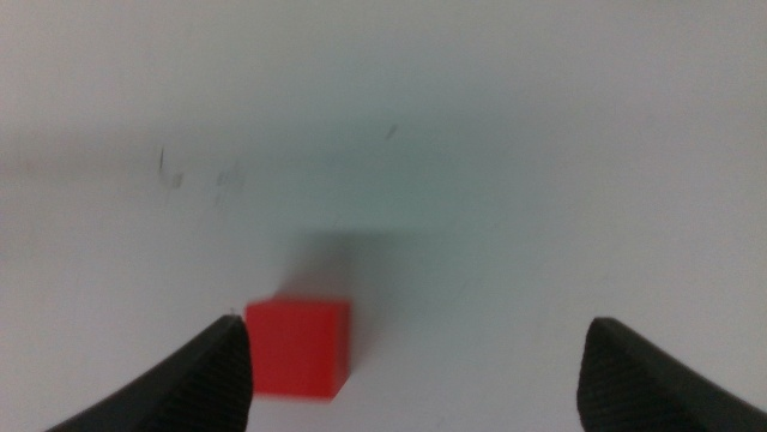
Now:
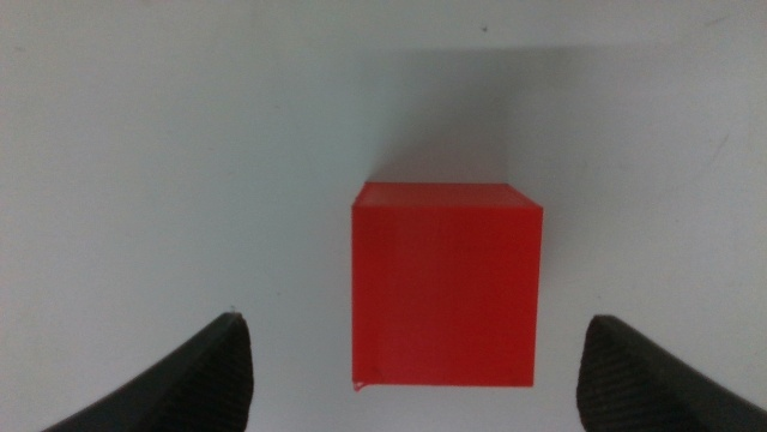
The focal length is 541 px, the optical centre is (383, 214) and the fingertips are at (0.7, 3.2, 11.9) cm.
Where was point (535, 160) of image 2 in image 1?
[363, 290]
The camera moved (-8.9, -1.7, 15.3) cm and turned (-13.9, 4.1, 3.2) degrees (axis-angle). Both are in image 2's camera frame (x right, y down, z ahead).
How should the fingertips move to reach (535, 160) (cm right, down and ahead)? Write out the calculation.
In image 1: (363, 290)
Lens distortion: small
With the camera's turn undone = (363, 290) rotated by (13.9, -4.1, -3.2) degrees = (325, 160)
Disparity in x = 325 - 535 = -210 px
Pixels from centre = 325 - 383 = -58 px
Depth = (focal length · move right - pixels from centre · move ahead) / disparity = (541 · (-8.9) - (-58) · 15.3) / (-210) = (-4814.9 - (-887.4)) / (-210) = -3927.5 / (-210) = 18.7 cm
Right of the camera = (x - centre x) · depth / focal length = (535 - 383) · 18.7 / 541 = 5.3 cm
Down from the camera = (y - centre y) · depth / focal length = (160 - 214) · 18.7 / 541 = -1.9 cm
From the fingertips = (right, down, depth) - fingertips = (5.3, -1.9, 18.7) - (0.7, 3.2, 11.9) = (4.6, -5.1, 6.8) cm
Would the fingertips close on that exact spot? no
